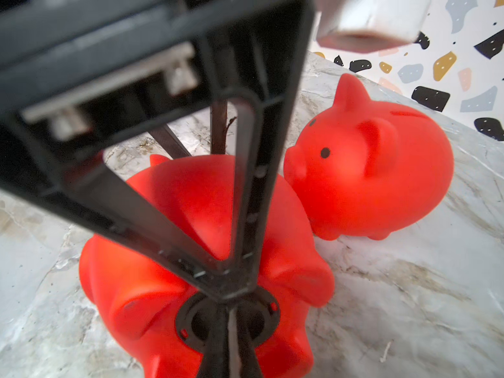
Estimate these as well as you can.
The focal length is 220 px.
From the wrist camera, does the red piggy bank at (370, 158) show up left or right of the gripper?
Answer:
right
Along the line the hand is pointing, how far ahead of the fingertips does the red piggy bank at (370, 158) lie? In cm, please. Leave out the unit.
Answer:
6.6
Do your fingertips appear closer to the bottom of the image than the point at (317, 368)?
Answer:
no
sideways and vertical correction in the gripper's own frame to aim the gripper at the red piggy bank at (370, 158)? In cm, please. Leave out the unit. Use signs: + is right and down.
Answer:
(8.5, -4.6)
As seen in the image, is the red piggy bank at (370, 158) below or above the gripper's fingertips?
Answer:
above
